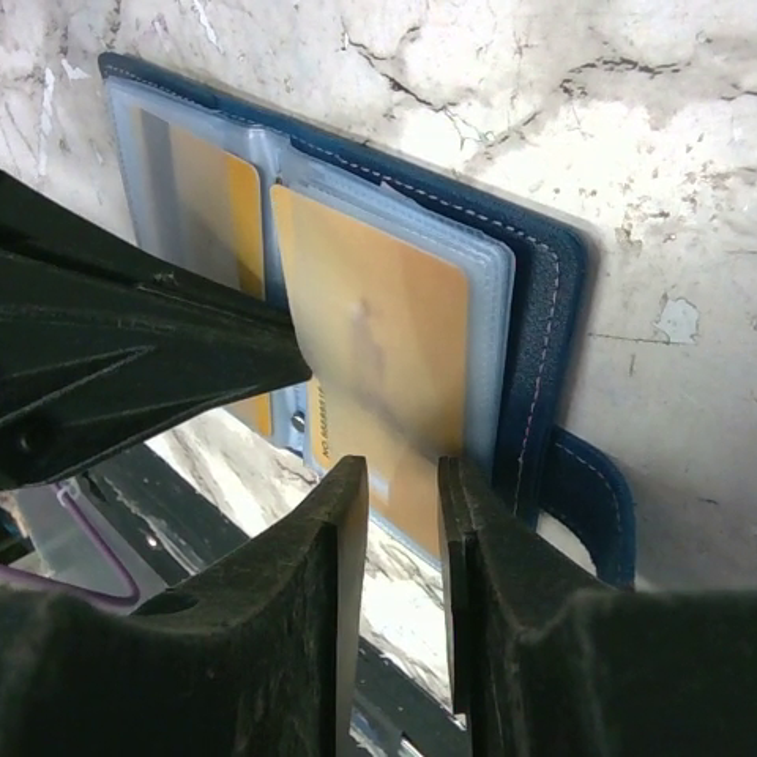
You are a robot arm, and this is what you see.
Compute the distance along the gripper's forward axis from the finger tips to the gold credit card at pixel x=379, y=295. 22 millimetres.
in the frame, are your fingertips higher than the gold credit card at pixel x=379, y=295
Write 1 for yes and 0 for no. 0.
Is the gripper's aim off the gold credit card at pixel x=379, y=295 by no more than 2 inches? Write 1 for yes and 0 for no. 1
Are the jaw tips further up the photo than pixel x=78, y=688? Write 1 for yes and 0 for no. 1.
